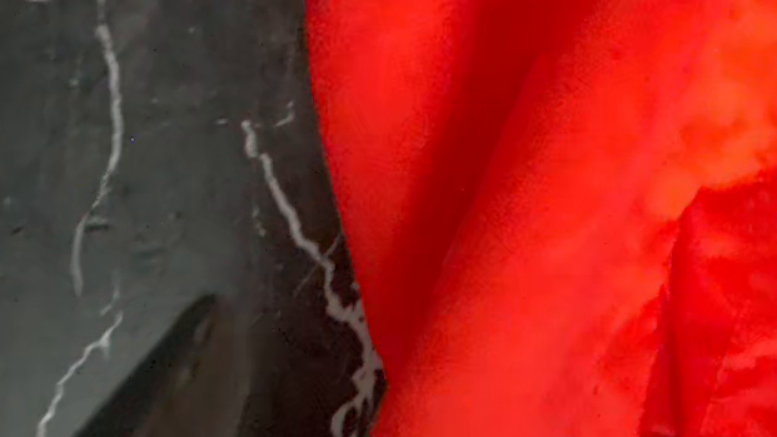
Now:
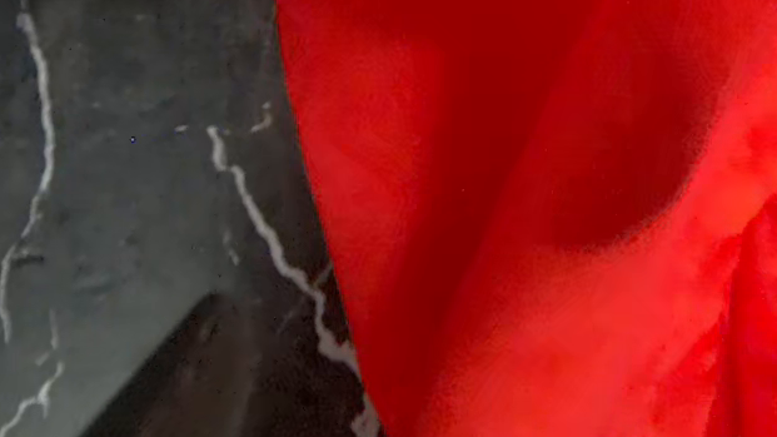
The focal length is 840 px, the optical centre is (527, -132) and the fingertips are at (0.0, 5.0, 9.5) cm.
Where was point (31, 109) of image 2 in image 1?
[104, 102]
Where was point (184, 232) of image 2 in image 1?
[222, 207]
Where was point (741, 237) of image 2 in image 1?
[678, 220]
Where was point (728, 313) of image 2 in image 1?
[668, 286]
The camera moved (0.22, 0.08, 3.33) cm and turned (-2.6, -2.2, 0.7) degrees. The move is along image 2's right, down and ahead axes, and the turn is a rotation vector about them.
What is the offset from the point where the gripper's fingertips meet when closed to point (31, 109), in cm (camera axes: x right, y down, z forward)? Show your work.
In image 1: (104, 102)
Lens distortion: small
Corrected for the turn = (104, 102) rotated by (2.6, 2.2, -0.7) degrees = (151, 62)
Parallax in x = 151 - 31 = 120 px
Pixels from centre = 151 - 527 = -376 px
Depth = (focal length * move right - pixels from centre * move ahead) / parallax = (840 * 0.22 - (-376) * 3.33) / 120 = (184.8 - (-1252.08)) / 120 = 1436.88 / 120 = 12.0 cm
Right of the camera ~ -7.1 cm
Down from the camera ~ 3.2 cm
Offset = (right, down, depth) - fingertips = (-7.1, 3.2, 12.0) - (0.0, 5.0, 9.5) = (-7.1, -1.8, 2.5) cm
Would closing now pinch that exact spot? no
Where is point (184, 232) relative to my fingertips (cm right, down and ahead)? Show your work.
In image 1: (222, 207)
Lens distortion: small
Corrected for the turn = (222, 207) rotated by (2.6, 2.2, -0.7) degrees = (267, 163)
Parallax in x = 267 - 184 = 83 px
Pixels from centre = 267 - 527 = -260 px
Depth = (focal length * move right - pixels from centre * move ahead) / parallax = (840 * 0.22 - (-260) * 3.33) / 83 = (184.8 - (-865.8)) / 83 = 1050.6 / 83 = 12.7 cm
Right of the camera ~ -5.2 cm
Down from the camera ~ 5.2 cm
Offset = (right, down, depth) - fingertips = (-5.2, 5.2, 12.7) - (0.0, 5.0, 9.5) = (-5.2, 0.2, 3.2) cm
Would closing now pinch that exact spot? no
